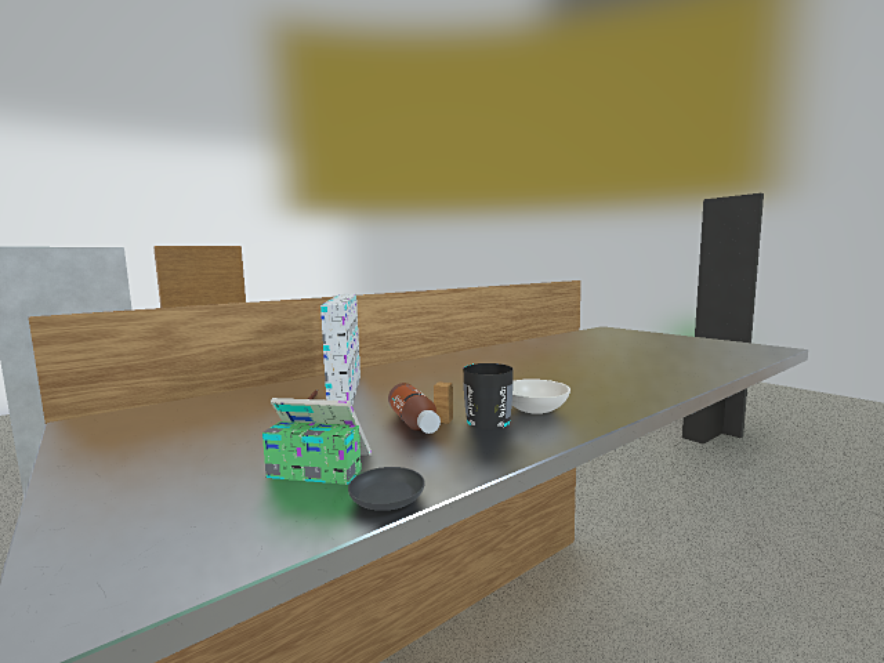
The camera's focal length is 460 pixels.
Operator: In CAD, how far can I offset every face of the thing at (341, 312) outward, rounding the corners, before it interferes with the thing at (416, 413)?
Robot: 64 millimetres
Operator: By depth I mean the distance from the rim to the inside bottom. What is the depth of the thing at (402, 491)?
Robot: 13 millimetres
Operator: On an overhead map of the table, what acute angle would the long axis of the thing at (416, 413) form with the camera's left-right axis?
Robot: 68°
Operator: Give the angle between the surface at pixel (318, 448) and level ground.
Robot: 90°
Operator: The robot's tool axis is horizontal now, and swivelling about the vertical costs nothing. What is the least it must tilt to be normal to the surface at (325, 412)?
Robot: 34°
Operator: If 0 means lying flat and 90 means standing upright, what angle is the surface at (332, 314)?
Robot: 90°
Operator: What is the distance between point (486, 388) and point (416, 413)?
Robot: 108 millimetres
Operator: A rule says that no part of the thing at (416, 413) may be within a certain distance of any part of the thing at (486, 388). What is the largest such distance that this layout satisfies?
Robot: 47 millimetres
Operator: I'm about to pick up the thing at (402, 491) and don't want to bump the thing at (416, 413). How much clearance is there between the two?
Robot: 112 millimetres
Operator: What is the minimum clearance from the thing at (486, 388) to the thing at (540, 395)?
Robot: 8 millimetres
